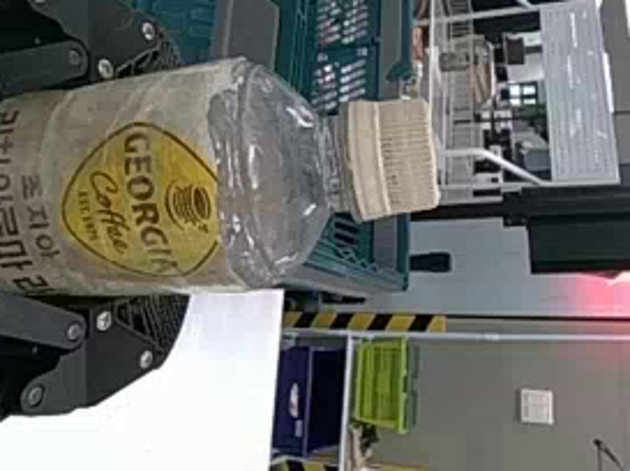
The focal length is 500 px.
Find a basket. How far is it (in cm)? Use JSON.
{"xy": [386, 368], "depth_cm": 191.6}
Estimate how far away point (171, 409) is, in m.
0.539
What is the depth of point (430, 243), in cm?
240.0
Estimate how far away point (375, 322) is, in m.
2.288
